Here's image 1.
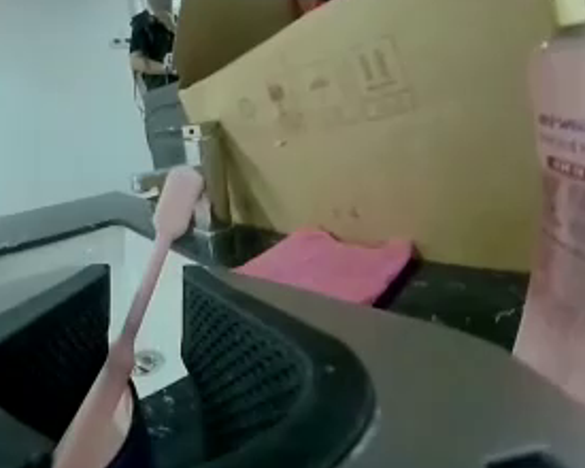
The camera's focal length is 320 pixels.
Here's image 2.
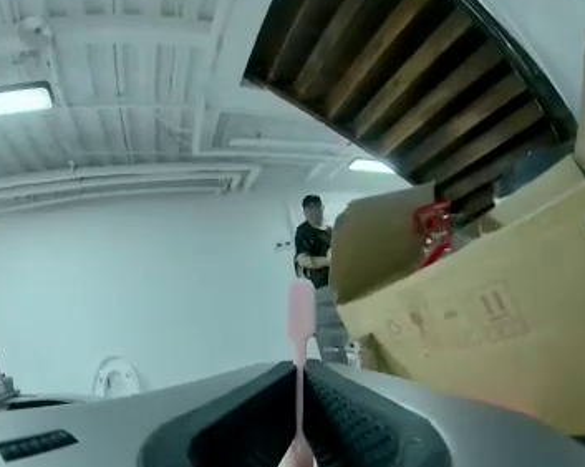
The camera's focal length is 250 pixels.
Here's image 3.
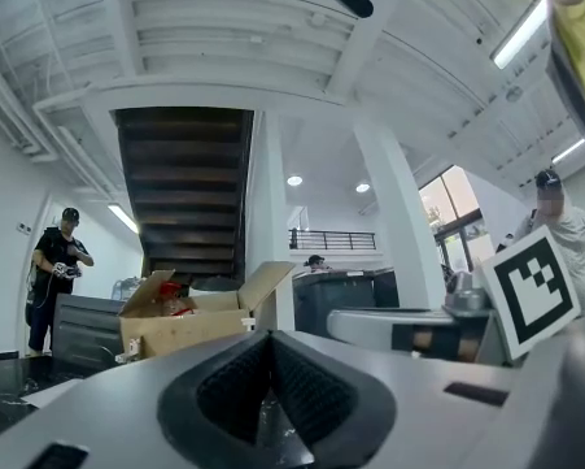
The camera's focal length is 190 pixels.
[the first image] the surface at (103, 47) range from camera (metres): 1.96
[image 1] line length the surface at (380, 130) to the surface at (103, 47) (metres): 2.62
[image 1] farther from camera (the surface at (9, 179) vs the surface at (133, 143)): surface at (133, 143)
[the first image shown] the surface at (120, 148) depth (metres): 2.28
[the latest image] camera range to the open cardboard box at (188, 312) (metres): 0.69
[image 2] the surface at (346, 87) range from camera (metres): 1.67
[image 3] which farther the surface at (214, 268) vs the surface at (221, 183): surface at (214, 268)
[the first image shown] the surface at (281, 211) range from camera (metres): 0.46
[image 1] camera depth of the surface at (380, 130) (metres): 0.31
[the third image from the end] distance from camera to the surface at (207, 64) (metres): 0.54
